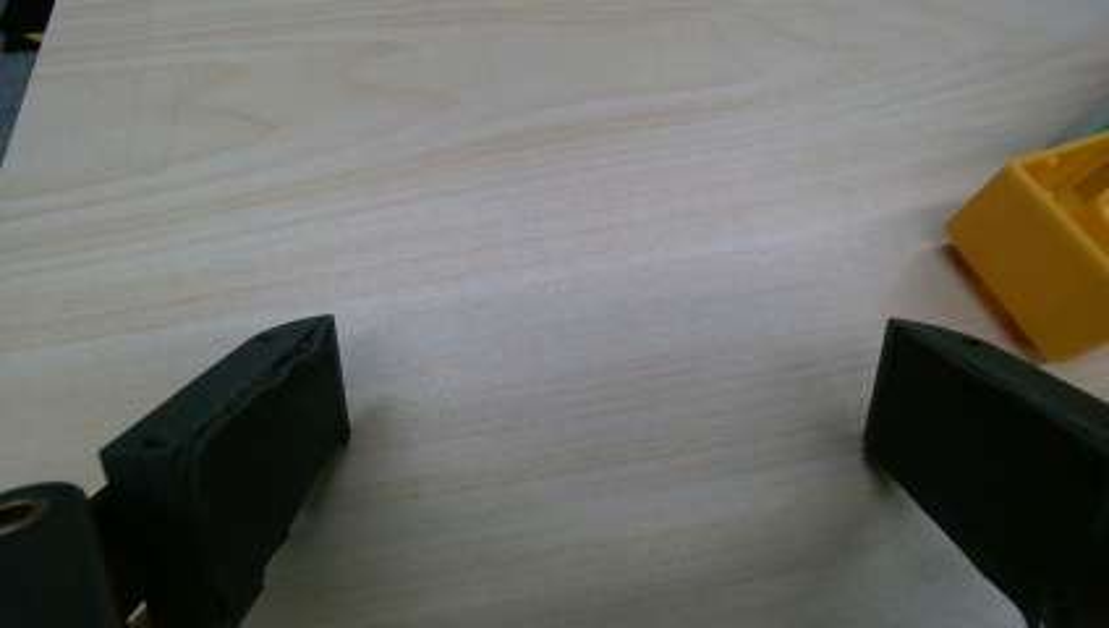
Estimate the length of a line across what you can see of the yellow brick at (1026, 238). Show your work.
True size ≈ 3.2 cm
Edge pixels: (1026, 158), (1026, 341)
Size in the image = 341 - 158 = 183 px
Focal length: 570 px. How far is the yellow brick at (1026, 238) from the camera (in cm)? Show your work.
Distance from the camera = focal length × true size / size in the image = 570 × 3.2 / 183 = 10.0 cm
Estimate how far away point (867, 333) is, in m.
0.106
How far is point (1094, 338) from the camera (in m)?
0.092
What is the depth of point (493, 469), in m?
0.096
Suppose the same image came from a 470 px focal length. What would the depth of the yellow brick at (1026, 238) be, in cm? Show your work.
Distance from the camera = focal length × true size / size in the image = 470 × 3.2 / 183 = 8.2 cm
